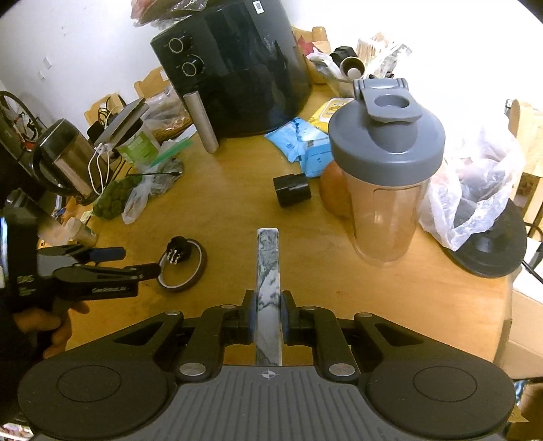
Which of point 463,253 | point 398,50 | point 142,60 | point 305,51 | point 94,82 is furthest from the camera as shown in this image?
point 94,82

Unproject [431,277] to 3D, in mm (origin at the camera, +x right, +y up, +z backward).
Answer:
(190, -48, -248)

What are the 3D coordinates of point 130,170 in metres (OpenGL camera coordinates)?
(-0.375, 0.180, -0.605)

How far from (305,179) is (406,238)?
0.533 feet

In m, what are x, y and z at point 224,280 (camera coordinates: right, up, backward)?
(-0.058, -0.060, -0.338)

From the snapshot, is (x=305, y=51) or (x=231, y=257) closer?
(x=231, y=257)

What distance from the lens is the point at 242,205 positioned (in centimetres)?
40.4

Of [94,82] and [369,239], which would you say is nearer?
[369,239]

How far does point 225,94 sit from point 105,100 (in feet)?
3.552

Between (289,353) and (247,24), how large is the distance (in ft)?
1.593

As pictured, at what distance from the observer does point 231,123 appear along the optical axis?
1.591 feet

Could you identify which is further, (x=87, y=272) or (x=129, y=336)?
(x=87, y=272)

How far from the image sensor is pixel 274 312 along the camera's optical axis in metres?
0.116

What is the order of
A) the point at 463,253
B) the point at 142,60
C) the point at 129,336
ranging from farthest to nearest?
1. the point at 142,60
2. the point at 463,253
3. the point at 129,336

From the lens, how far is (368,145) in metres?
0.145

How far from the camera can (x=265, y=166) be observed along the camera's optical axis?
1.435ft

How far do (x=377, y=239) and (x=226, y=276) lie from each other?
202 millimetres

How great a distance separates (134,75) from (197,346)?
1.259 m

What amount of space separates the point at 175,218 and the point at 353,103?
368 mm

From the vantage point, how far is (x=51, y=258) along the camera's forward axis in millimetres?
203

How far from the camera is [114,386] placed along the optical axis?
0.042 m

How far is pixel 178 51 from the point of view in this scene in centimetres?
33.3

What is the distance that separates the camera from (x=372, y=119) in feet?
0.436
